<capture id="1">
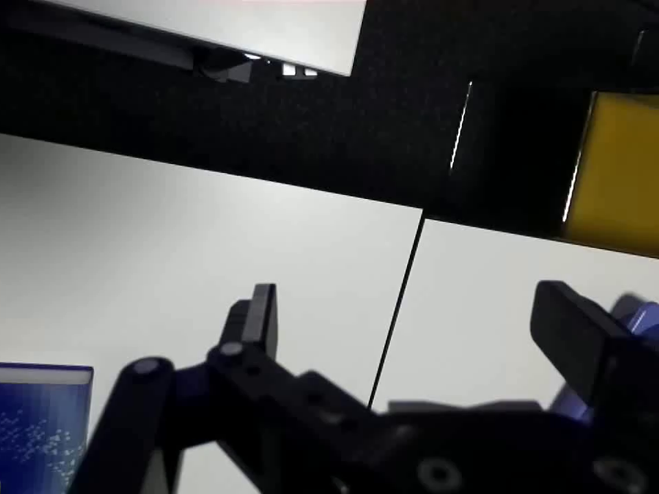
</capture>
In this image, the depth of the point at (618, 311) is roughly 71.5 cm.
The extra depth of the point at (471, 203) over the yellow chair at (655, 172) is 57.4 cm.
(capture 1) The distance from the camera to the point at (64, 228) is 44.1 cm.
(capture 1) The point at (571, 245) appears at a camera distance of 64.7 cm.
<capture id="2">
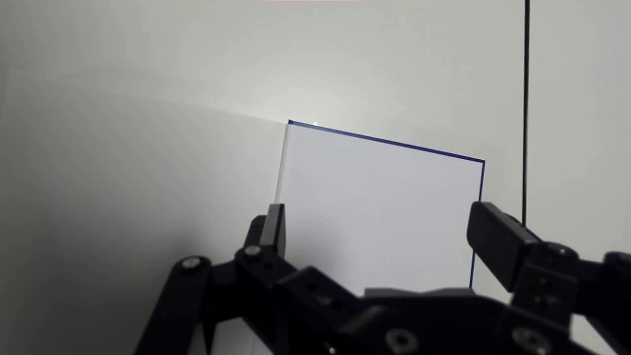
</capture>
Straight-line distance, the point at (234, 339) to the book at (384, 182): 20.6 cm.
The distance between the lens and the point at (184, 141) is 29.3 cm.
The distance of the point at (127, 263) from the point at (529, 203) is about 42.5 cm.
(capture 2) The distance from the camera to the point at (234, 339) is 30.1 cm.
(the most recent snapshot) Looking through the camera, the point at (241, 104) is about 31.5 cm away.
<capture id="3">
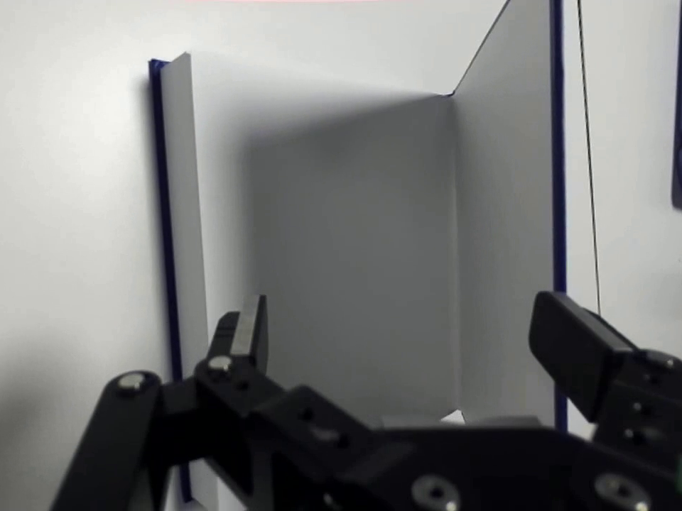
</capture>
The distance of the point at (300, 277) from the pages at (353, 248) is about 4.5 cm.
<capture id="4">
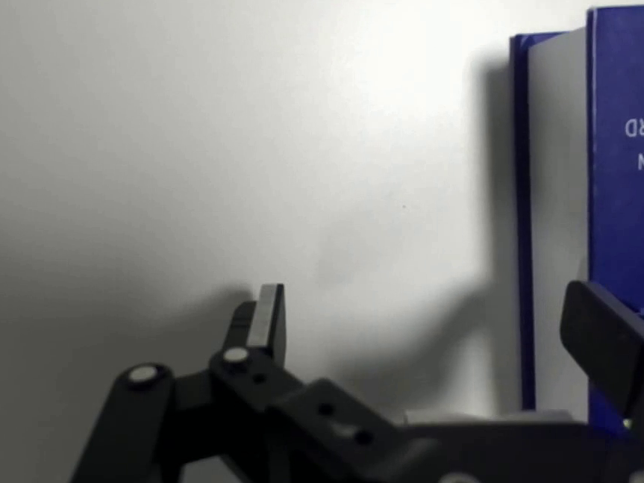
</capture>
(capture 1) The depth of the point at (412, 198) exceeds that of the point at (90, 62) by 39.2 cm.
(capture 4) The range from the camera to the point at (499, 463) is 8.2 cm.
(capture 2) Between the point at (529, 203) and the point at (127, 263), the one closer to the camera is the point at (127, 263).
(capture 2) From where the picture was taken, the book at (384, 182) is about 34.9 cm away.
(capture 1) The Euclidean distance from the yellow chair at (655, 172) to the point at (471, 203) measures 62.3 cm.
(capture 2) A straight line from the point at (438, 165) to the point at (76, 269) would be 34.9 cm long.
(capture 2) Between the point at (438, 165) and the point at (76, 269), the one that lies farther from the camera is the point at (438, 165).
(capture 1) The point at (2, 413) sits 44.0 cm from the camera.
